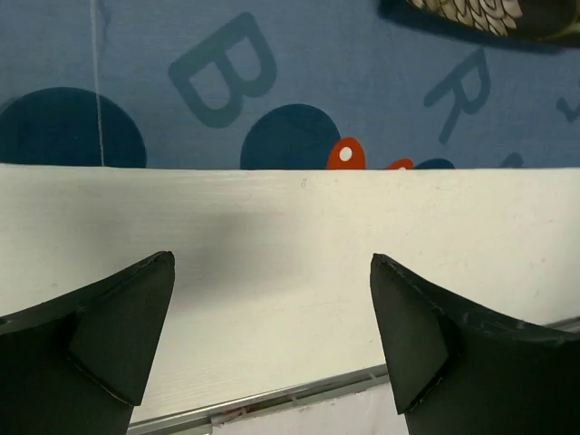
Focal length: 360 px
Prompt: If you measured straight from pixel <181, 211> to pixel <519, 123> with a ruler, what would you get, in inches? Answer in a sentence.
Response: The distance separating pixel <181, 211> and pixel <519, 123> is roughly 11.2 inches.

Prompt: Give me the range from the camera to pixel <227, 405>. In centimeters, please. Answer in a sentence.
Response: From the lens, pixel <227, 405> is about 31.7 centimeters away.

